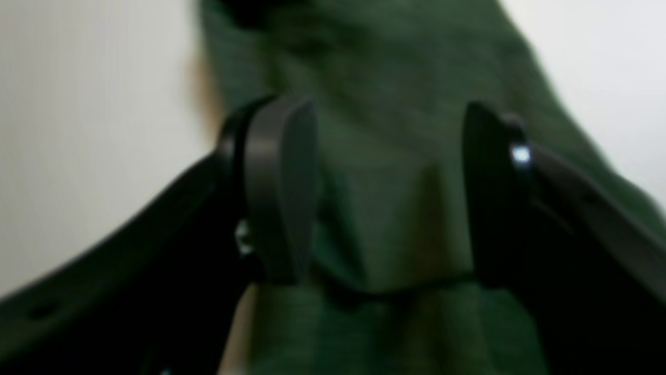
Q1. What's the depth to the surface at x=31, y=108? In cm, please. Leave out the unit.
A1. 20.5

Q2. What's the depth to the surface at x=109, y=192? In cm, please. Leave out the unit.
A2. 18.5

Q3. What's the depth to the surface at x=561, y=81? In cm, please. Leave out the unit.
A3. 13.2

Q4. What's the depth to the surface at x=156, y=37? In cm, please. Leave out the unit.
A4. 18.8

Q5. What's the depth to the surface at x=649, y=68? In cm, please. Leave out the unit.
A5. 12.3

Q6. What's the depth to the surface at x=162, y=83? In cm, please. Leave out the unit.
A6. 18.4

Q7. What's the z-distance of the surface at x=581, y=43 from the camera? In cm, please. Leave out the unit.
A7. 13.1

